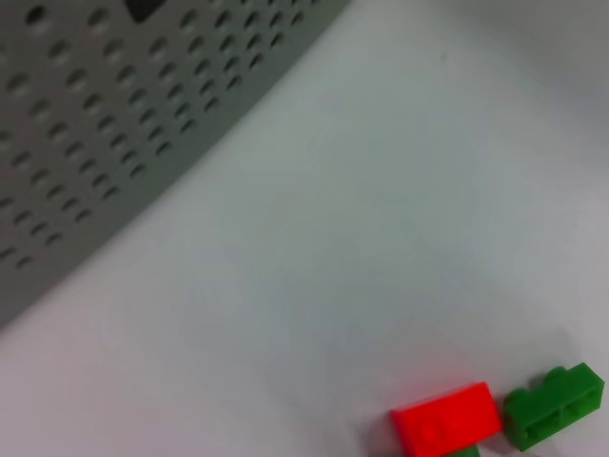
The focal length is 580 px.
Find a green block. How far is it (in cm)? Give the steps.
Location: (552, 408)
Edge pixels: (504, 429), (597, 375)
Span in the image = √((597 − 504)² + (429 − 375)²) = 108 px
True span ≈ 3.4 cm
Distance = focal length × true span / span in the image = 580 × 3.4 / 108 = 18.3 cm
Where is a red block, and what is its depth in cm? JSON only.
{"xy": [444, 418], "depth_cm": 17.8}
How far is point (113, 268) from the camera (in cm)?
20.2
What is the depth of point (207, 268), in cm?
20.4
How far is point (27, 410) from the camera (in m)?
0.190
